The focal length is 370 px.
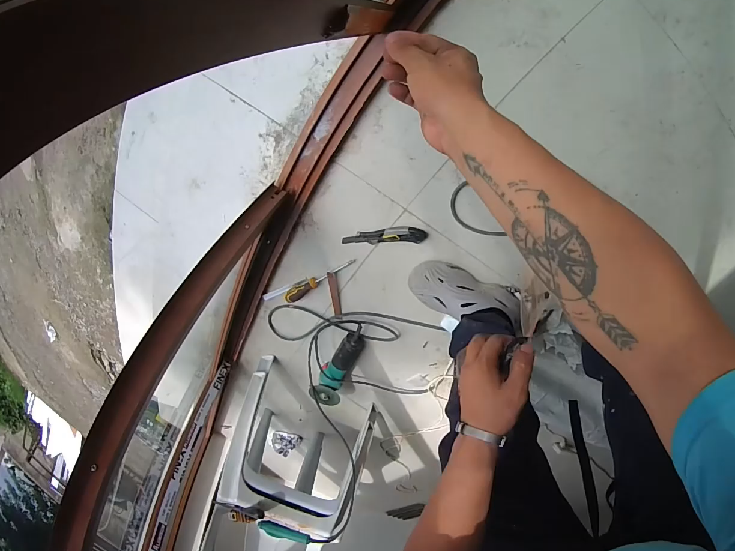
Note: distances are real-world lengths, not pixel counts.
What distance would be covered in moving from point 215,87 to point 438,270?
0.616m

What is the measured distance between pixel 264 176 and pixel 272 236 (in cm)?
13.0

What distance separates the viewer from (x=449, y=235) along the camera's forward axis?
73.0 centimetres

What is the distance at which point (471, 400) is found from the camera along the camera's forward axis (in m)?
0.370

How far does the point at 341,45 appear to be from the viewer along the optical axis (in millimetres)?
553

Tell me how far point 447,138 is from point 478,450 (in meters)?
0.302

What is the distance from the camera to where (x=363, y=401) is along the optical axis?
3.914 ft

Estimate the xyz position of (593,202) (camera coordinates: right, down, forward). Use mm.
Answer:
(137, -46, 195)

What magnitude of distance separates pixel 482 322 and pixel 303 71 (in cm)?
57.1

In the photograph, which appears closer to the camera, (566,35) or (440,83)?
(440,83)

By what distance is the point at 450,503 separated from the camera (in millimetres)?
324

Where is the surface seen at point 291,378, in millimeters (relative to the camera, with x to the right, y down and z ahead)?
(-271, 345, 1216)

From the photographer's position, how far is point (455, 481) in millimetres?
334

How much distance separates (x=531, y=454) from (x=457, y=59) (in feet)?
1.845

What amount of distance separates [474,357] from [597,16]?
57.0 cm

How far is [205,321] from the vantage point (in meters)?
1.116

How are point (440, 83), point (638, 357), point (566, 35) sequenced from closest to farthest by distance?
point (638, 357) < point (440, 83) < point (566, 35)

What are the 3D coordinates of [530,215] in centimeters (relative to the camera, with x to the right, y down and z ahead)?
(10.4, -3.9, 22.0)

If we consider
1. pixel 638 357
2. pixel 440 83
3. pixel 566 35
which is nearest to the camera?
pixel 638 357

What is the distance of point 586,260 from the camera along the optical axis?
0.192 metres

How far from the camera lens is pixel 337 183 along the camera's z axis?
72.2 centimetres
